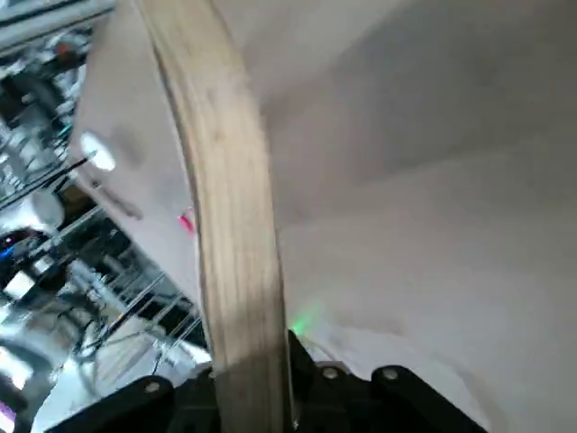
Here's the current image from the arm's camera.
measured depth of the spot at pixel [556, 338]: 19.3 in
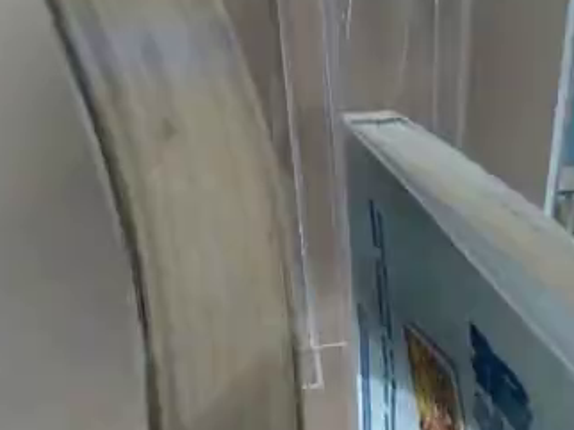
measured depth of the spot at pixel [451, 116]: 13.6 in
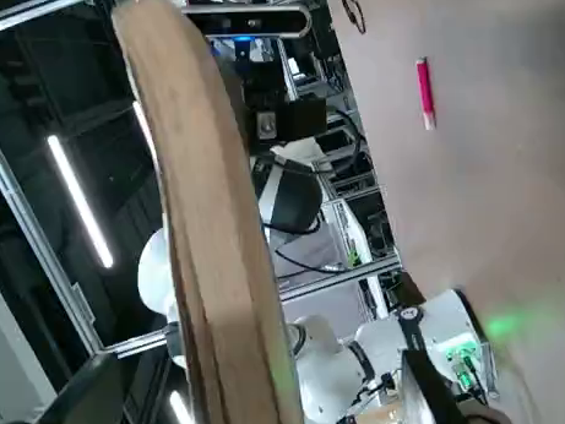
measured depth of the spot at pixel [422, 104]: 34.1 in
